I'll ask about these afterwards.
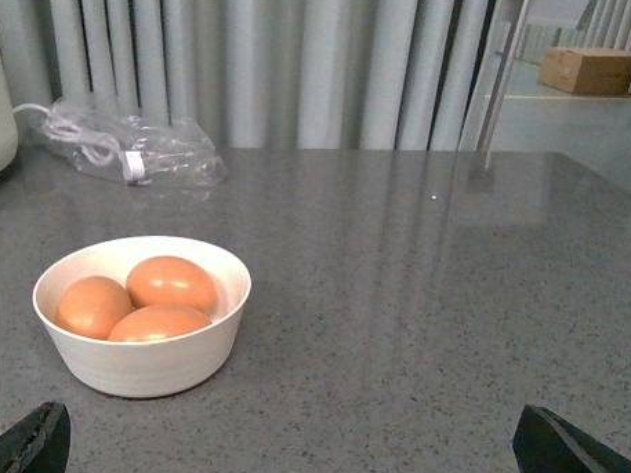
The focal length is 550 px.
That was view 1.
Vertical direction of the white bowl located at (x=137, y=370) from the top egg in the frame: down
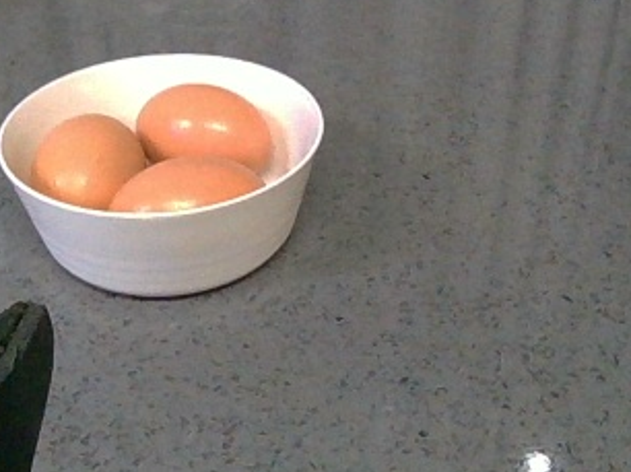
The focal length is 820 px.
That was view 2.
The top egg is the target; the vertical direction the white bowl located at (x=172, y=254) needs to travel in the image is up.
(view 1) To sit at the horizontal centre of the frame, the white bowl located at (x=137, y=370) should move right.
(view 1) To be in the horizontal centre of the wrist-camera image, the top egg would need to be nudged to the right.
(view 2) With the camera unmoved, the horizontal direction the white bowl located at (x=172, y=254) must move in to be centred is right.
